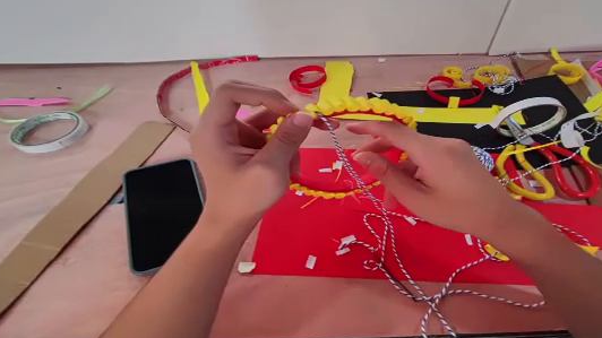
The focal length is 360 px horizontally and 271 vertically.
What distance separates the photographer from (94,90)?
1.990 ft

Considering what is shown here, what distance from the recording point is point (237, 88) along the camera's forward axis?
22.7 centimetres

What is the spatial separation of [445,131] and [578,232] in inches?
8.92

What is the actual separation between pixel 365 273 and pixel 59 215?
0.347 metres

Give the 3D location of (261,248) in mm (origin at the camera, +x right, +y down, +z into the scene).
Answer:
(-39, 108, 384)

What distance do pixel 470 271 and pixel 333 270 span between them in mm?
132

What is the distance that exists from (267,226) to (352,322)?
147mm

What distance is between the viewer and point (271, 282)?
36.0cm

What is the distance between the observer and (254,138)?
0.911 ft

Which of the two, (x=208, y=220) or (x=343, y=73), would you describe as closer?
(x=208, y=220)

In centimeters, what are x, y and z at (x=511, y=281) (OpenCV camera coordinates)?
(20.0, 14.2, 33.1)

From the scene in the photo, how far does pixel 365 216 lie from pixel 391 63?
0.388 m

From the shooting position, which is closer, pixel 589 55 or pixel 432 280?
pixel 432 280

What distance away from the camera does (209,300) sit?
0.283 meters

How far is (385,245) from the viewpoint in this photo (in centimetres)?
36.8

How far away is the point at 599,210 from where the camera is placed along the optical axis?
36.9 centimetres

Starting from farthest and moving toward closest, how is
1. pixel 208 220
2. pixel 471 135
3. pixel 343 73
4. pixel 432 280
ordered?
pixel 343 73 > pixel 471 135 > pixel 432 280 > pixel 208 220

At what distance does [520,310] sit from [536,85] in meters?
0.442

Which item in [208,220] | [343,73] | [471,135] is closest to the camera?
[208,220]

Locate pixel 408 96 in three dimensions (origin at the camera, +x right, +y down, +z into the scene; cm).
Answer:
(16.8, -15.2, 53.8)

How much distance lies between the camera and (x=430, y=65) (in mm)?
585

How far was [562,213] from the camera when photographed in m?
0.372
